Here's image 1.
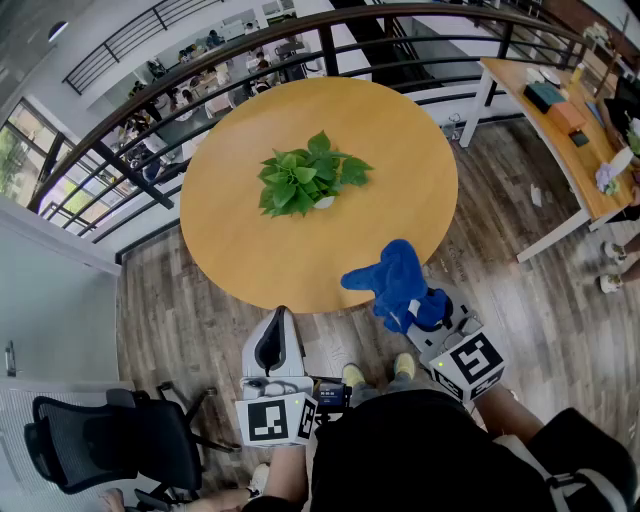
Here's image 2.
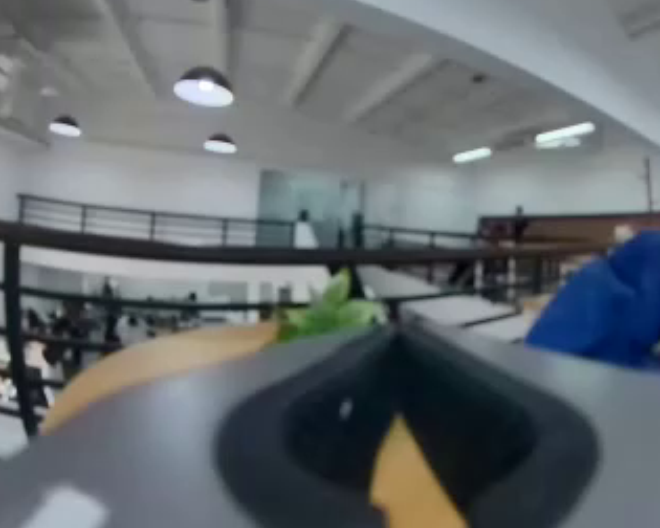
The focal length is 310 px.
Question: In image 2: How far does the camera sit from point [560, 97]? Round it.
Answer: 176 cm

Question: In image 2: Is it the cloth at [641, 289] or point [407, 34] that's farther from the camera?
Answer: point [407, 34]

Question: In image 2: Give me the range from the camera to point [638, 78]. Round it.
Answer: 206 cm

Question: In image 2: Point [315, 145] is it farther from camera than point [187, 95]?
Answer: yep

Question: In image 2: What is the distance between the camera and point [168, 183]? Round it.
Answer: 602 cm

